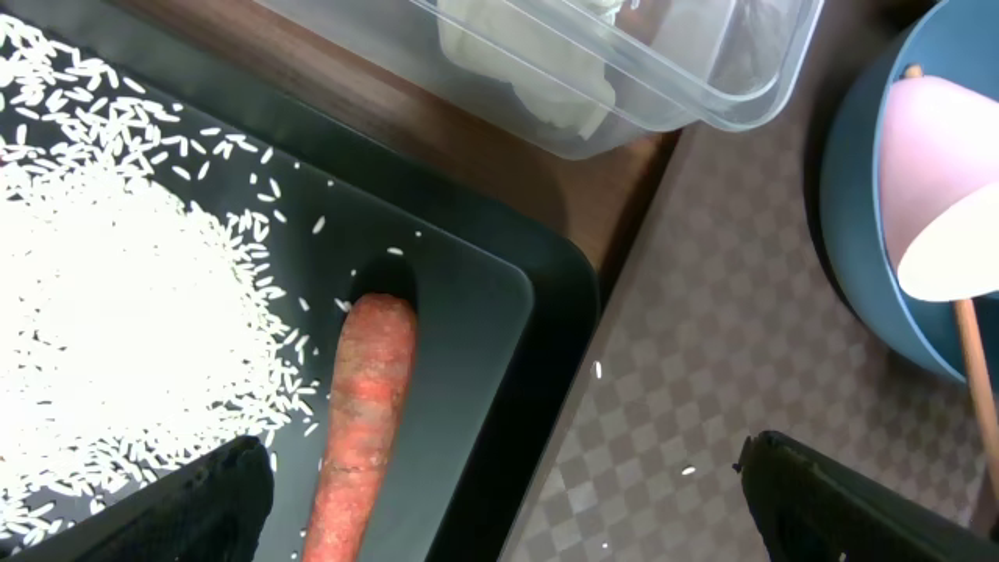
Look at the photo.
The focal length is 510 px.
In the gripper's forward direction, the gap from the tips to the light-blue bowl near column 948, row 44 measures 9.0 inches.
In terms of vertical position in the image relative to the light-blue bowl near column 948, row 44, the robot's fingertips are further down.
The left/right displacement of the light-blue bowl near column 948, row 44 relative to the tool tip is 9.4 inches right.
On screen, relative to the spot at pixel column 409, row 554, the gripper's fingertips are higher.
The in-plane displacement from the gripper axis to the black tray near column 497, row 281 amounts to 0.1 inches left and 0.8 inches down.
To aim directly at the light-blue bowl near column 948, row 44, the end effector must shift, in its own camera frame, up.
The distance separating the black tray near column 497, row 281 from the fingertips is 4.8 inches.
